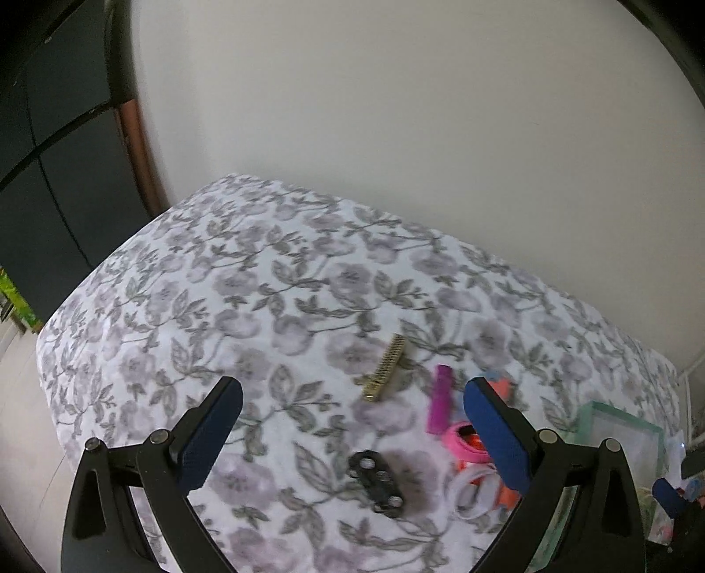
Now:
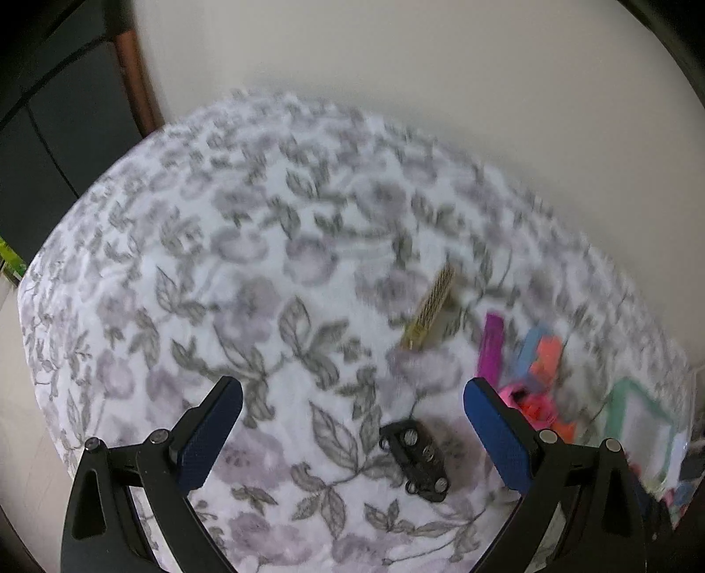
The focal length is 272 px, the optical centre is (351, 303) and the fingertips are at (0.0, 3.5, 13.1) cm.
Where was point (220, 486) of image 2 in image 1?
[223, 507]
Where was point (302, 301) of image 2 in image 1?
[286, 367]
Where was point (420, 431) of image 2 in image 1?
[377, 458]
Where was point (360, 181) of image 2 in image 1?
[332, 266]
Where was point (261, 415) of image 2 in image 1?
[257, 452]
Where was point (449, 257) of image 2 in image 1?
[403, 324]
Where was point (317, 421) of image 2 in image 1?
[299, 456]
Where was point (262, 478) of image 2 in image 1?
[257, 500]
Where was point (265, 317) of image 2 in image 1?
[259, 379]
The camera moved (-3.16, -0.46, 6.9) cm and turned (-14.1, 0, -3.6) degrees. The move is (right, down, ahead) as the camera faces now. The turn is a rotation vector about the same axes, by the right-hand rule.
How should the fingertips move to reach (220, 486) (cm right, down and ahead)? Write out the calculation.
Same point in image 1: (223, 507)
Lens distortion: too large to triangulate
Depth ≈ 15.7 cm
Right of the camera ≈ -10.2 cm
Down from the camera ≈ 14.3 cm
Offset = (right, down, depth) - fingertips = (-10.2, 14.3, 15.7) - (0.0, 3.5, 13.1) = (-10.2, 10.8, 2.6) cm
Between the fingers? no
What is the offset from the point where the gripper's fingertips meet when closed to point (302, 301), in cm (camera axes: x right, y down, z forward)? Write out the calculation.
Same point in image 1: (286, 367)
Lens distortion: too large to triangulate
Depth ≈ 22.9 cm
Right of the camera = (x - centre x) · depth / focal length = (302 - 351) · 22.9 / 272 = -4.1 cm
Down from the camera = (y - centre y) · depth / focal length = (301 - 303) · 22.9 / 272 = -0.2 cm
Offset = (right, down, depth) - fingertips = (-4.1, -0.2, 22.9) - (0.0, 3.5, 13.1) = (-4.1, -3.7, 9.8) cm
Between the fingers? no
